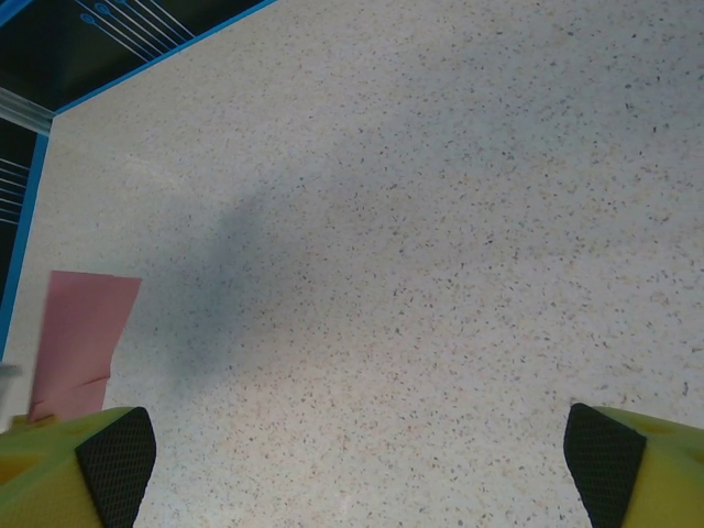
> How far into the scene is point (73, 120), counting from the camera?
Around 29.9 inches.
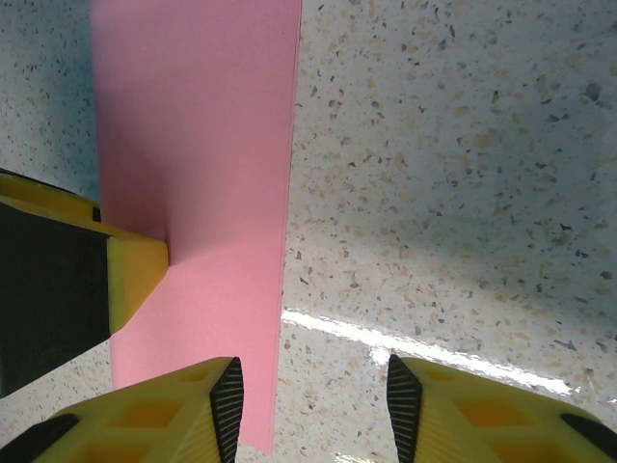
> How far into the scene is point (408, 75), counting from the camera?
Around 4.5 inches.
